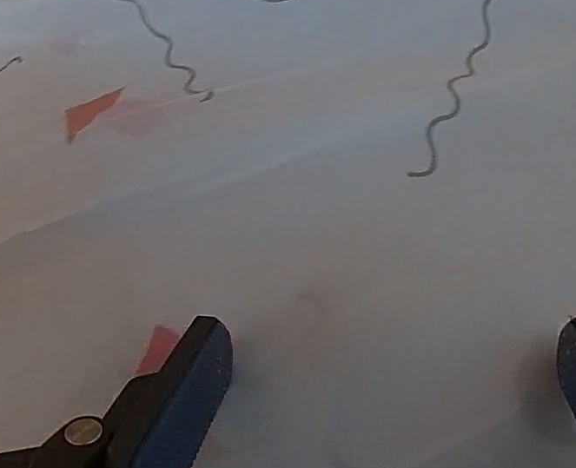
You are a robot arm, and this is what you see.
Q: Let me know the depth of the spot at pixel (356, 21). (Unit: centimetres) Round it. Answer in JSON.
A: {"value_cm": 18}
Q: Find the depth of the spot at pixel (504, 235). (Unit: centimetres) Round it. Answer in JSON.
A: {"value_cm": 13}
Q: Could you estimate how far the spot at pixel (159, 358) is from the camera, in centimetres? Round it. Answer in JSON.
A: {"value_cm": 13}
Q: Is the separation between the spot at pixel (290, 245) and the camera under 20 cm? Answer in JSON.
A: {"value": true}
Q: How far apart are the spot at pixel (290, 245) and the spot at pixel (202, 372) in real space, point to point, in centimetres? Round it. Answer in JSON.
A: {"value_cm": 5}
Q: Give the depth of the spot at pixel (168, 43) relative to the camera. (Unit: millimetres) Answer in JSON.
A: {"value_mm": 205}
